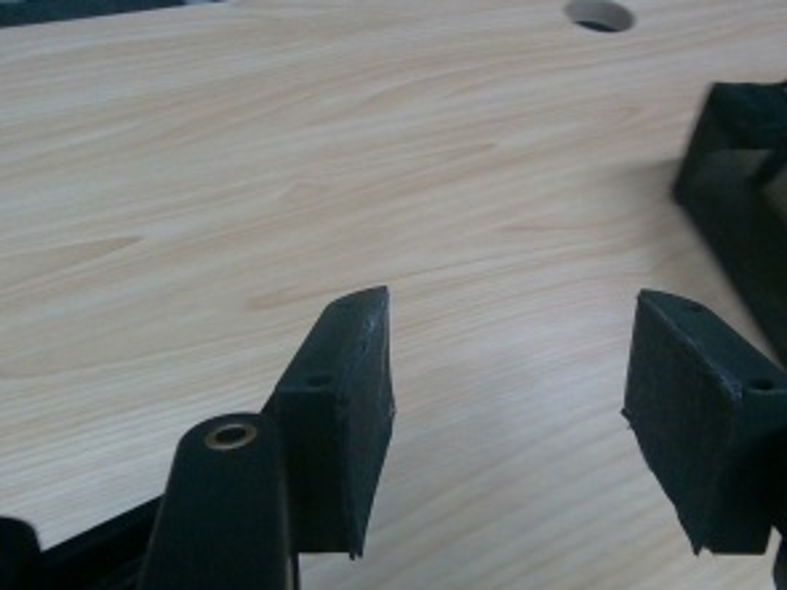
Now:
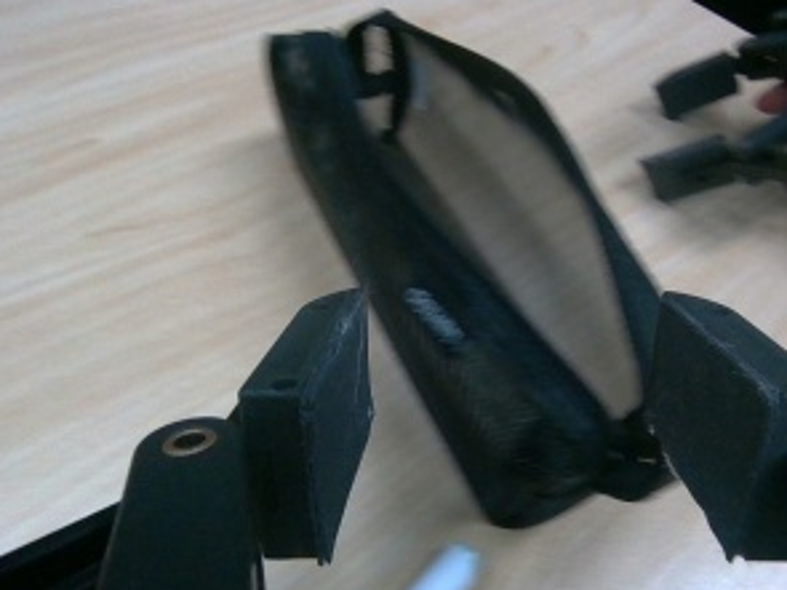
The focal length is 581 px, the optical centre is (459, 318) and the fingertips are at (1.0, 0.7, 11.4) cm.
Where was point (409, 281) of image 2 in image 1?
out of view
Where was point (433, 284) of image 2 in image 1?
out of view
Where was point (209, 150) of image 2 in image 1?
[591, 170]
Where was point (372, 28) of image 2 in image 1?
out of view
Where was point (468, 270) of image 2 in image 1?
out of view
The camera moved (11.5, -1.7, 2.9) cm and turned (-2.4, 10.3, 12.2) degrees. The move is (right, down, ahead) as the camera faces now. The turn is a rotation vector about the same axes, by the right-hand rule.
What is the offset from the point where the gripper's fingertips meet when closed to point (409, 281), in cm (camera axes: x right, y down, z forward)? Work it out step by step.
Same point in image 1: out of view, so can't triangulate
Depth: about 16.8 cm
Right of the camera = (x - centre x) * depth / focal length = (409 - 459) * 16.8 / 581 = -1.4 cm
Down from the camera = (y - centre y) * depth / focal length = (281 - 318) * 16.8 / 581 = -1.1 cm
From the fingertips = (right, down, depth) - fingertips = (-1.4, -1.1, 16.8) - (1.0, 0.7, 11.4) = (-2.4, -1.8, 5.4) cm
If I closed now, would that point be between the fingertips? no
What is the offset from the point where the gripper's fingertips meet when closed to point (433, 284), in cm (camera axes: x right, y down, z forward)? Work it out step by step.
Same point in image 1: out of view, so can't triangulate
Depth: about 16.5 cm
Right of the camera = (x - centre x) * depth / focal length = (433 - 459) * 16.5 / 581 = -0.7 cm
Down from the camera = (y - centre y) * depth / focal length = (284 - 318) * 16.5 / 581 = -1.0 cm
From the fingertips = (right, down, depth) - fingertips = (-0.7, -1.0, 16.5) - (1.0, 0.7, 11.4) = (-1.7, -1.7, 5.1) cm
If I closed now, would that point be between the fingertips? no
